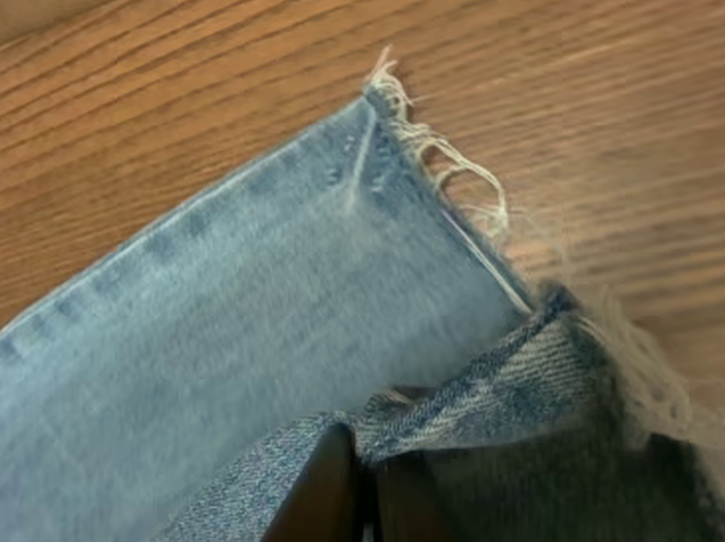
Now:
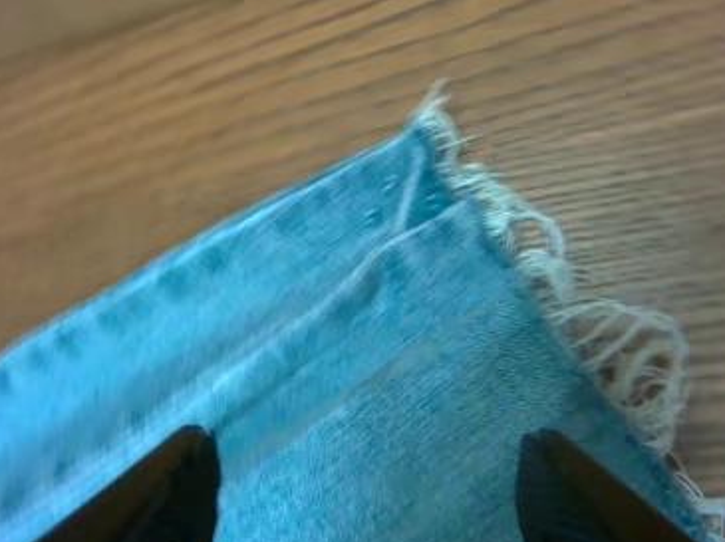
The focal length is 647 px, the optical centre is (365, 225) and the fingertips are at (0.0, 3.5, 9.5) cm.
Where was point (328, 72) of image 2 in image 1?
[259, 43]
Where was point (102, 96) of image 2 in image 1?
[55, 81]
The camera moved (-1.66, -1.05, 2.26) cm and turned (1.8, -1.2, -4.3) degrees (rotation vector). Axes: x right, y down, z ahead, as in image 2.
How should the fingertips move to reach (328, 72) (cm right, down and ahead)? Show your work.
Match in image 1: (259, 43)
Lens distortion: small
With the camera's turn undone = (259, 43) rotated by (-1.8, 1.2, 4.3) degrees = (287, 58)
Disparity in x = 287 - 328 = -41 px
Pixels from centre = 287 - 365 = -78 px
Depth = (focal length × move right - pixels from centre × move ahead) / disparity = (647 × (-1.66) - (-78) × 2.26) / (-41) = (-1074.02 - (-176.28)) / (-41) = -897.74 / (-41) = 21.9 cm
Right of the camera = (x - centre x) × depth / focal length = (328 - 365) × 21.9 / 647 = -1.3 cm
Down from the camera = (y - centre y) × depth / focal length = (72 - 225) × 21.9 / 647 = -5.2 cm
From the fingertips = (right, down, depth) - fingertips = (-1.3, -5.2, 21.9) - (0.0, 3.5, 9.5) = (-1.3, -8.7, 12.4) cm
Would the fingertips close on that exact spot? no
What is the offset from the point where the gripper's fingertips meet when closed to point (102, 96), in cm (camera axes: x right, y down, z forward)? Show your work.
Match in image 1: (55, 81)
Lens distortion: small
With the camera's turn undone = (55, 81) rotated by (-1.8, 1.2, 4.3) degrees = (84, 82)
Disparity in x = 84 - 102 = -18 px
Pixels from centre = 84 - 365 = -281 px
Depth = (focal length × move right - pixels from centre × move ahead) / disparity = (647 × (-1.66) - (-281) × 2.26) / (-18) = (-1074.02 - (-635.06)) / (-18) = -438.96 / (-18) = 24.4 cm
Right of the camera = (x - centre x) × depth / focal length = (102 - 365) × 24.4 / 647 = -9.9 cm
Down from the camera = (y - centre y) × depth / focal length = (96 - 225) × 24.4 / 647 = -4.9 cm
From the fingertips = (right, down, depth) - fingertips = (-9.9, -4.9, 24.4) - (0.0, 3.5, 9.5) = (-9.9, -8.4, 14.9) cm
Would the fingertips close on that exact spot? no
